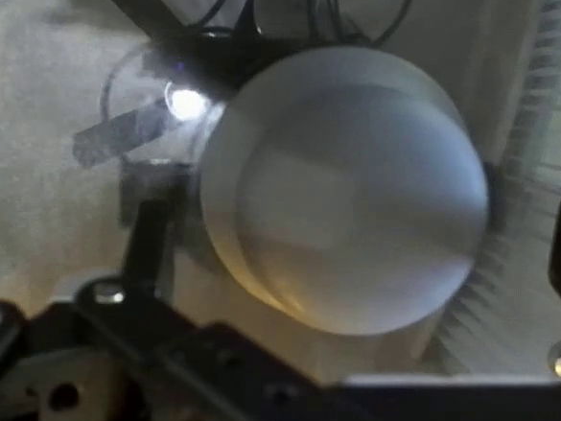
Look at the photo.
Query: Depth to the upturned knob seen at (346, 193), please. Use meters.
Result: 0.147 m from the camera.
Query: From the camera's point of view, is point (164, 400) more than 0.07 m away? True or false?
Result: True.
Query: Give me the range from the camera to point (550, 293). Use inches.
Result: Around 8.4 in.
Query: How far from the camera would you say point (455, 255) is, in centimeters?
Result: About 15.1 cm from the camera.
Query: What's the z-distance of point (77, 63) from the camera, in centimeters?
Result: Around 18.7 cm.
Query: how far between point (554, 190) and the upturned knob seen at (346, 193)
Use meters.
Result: Around 0.089 m.
